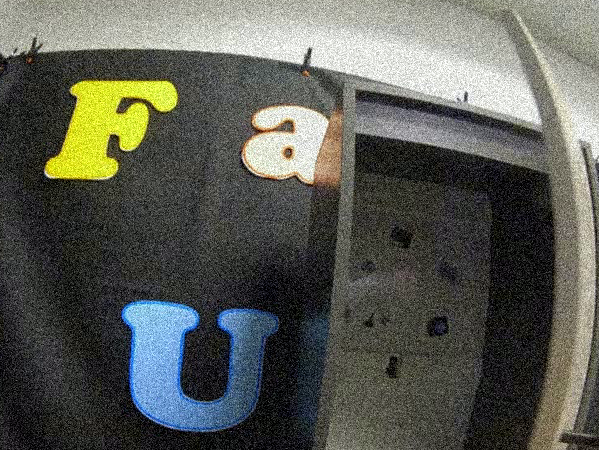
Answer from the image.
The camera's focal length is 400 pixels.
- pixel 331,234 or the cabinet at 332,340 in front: The cabinet at 332,340
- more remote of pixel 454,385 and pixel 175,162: Pixel 175,162
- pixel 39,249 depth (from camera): 28.1 in
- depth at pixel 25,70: 31.8 in
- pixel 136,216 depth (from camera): 31.0 in
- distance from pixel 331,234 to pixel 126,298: 20.0 in
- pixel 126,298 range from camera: 29.0 in
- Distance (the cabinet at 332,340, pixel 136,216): 22.9 in
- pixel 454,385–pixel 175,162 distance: 31.4 in
